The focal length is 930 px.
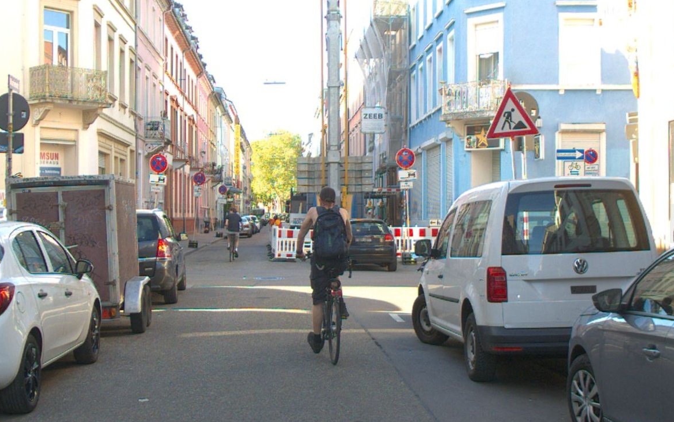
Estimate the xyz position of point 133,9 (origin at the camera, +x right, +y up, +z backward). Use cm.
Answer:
(-855, 806, -3894)

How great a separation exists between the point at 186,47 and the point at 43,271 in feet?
172

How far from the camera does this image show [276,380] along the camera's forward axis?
8.51m

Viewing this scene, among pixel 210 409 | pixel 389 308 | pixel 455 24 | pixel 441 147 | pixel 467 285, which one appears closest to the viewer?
pixel 210 409

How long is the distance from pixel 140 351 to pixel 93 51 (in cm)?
2137

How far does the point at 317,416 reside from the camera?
710 centimetres

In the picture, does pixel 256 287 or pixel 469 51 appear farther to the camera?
pixel 469 51

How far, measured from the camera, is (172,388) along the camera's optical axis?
27.2 feet

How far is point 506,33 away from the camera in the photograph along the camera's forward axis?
2908cm

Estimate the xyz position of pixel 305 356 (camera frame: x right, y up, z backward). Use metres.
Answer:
(-0.35, -1.49, -10.07)

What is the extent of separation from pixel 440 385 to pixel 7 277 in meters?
3.86

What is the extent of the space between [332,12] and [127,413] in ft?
103

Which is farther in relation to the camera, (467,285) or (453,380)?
(467,285)

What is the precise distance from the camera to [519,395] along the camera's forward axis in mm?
8152

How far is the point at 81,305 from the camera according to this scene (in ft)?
29.1

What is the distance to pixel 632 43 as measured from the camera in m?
15.3

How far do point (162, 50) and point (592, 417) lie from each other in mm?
44304

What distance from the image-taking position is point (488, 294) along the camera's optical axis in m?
8.62

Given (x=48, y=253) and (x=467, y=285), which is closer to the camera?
(x=48, y=253)

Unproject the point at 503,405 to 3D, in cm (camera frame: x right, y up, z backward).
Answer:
(142, -158, -804)

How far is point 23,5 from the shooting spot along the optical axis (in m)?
27.9

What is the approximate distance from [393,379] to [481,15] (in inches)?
887

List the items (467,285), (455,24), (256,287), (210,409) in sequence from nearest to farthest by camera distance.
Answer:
(210,409), (467,285), (256,287), (455,24)
